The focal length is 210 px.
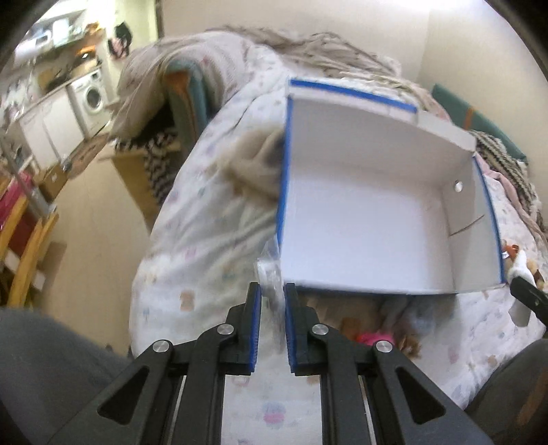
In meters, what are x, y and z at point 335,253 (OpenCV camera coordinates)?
(0.091, 0.029, 0.292)

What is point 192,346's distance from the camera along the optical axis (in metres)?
0.070

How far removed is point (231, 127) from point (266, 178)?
0.232 m

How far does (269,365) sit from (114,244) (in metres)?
1.063

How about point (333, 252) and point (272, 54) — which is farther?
point (272, 54)

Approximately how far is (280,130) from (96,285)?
1.079 meters

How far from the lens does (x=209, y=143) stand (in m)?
0.410

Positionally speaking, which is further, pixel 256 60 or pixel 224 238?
pixel 256 60

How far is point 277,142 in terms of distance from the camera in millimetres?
331

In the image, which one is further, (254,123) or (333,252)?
(254,123)

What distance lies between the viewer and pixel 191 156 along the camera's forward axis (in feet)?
1.274

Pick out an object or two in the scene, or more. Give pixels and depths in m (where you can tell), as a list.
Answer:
- beige blanket (253, 164): 0.336 m
- washing machine (92, 96)
- crinkly clear plastic packet (270, 274)
- pink toy (371, 338): 0.199 m
- blue-grey plush (415, 316): 0.198 m

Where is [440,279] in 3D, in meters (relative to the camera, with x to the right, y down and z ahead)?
(0.297, 0.081, 0.276)

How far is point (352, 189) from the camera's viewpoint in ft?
1.092

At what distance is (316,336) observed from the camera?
7.3 cm

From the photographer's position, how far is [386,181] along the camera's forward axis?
341 mm

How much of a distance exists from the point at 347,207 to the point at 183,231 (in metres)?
0.261

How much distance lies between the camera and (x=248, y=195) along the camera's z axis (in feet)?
1.179
